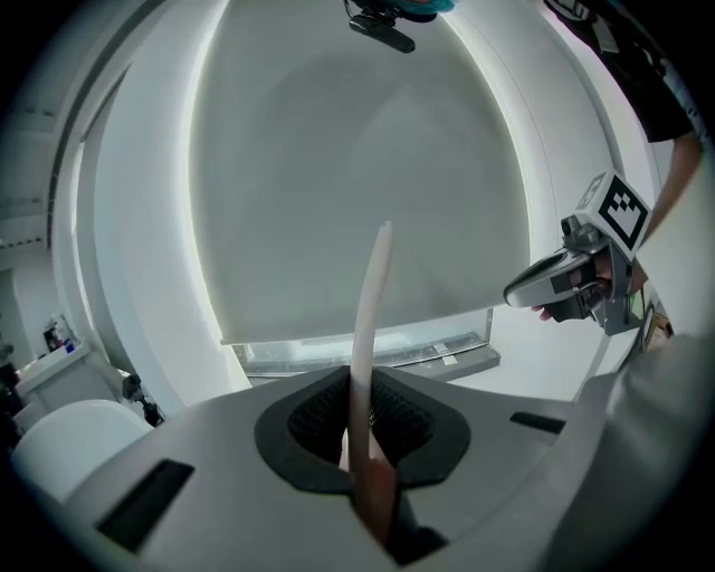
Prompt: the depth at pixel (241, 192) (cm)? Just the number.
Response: 27.7

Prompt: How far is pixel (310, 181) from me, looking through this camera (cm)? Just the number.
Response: 27.5

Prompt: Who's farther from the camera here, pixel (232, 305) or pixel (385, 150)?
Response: pixel (232, 305)

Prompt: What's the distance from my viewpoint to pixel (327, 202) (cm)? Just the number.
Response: 28.5

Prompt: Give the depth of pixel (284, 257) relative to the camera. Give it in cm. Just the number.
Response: 31.0

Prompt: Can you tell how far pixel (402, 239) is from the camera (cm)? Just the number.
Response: 29.9

